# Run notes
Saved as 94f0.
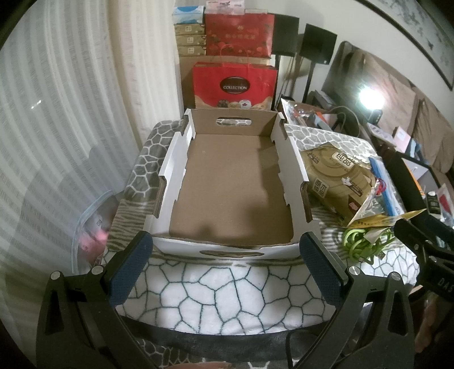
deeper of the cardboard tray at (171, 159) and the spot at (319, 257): the cardboard tray at (171, 159)
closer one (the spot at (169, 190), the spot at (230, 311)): the spot at (230, 311)
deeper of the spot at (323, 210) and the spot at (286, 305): the spot at (323, 210)
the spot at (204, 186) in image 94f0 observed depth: 0.274 metres
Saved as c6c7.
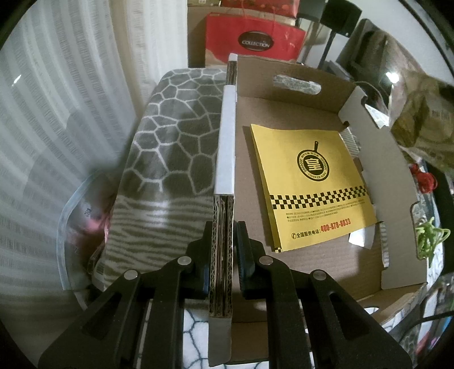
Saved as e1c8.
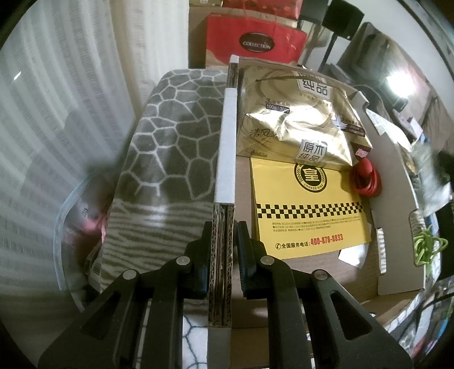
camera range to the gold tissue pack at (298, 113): 0.132 metres
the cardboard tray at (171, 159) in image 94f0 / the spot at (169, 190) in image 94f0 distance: 0.045 metres
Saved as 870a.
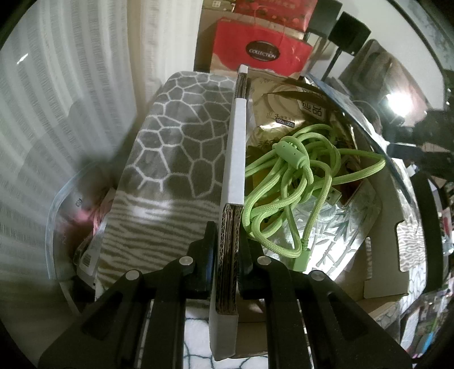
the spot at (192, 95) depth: 0.211 metres
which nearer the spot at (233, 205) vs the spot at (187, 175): the spot at (233, 205)
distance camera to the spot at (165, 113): 0.185 metres
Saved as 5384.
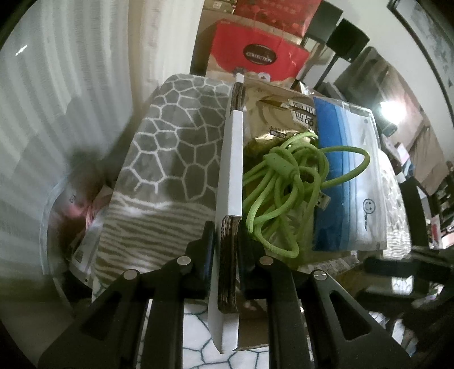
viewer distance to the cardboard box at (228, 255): 0.094 metres
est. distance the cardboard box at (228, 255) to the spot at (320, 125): 0.159 metres
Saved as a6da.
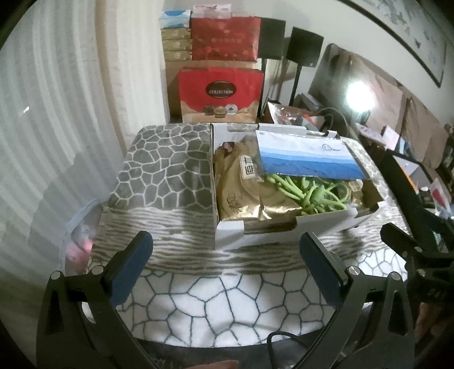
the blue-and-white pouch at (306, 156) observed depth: 0.225 metres
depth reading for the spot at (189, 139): 0.333 metres
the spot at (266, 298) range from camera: 0.162 metres
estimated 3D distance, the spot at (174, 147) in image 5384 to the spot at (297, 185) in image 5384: 0.129 metres
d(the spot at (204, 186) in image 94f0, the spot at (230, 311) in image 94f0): 0.186 metres
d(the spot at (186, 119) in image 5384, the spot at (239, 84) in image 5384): 0.079 metres
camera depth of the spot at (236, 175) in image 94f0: 0.291 metres
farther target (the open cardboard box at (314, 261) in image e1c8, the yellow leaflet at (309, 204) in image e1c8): the yellow leaflet
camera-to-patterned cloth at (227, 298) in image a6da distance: 0.162 metres
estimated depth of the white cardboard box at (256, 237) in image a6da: 0.173 metres
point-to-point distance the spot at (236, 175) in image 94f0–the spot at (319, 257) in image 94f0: 0.222 metres
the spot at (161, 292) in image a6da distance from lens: 0.160 metres
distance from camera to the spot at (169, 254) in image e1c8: 0.121 metres
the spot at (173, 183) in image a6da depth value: 0.261 metres
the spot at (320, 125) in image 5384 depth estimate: 0.160 metres
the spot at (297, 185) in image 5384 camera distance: 0.132 metres
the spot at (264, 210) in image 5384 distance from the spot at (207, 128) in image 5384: 0.118 metres
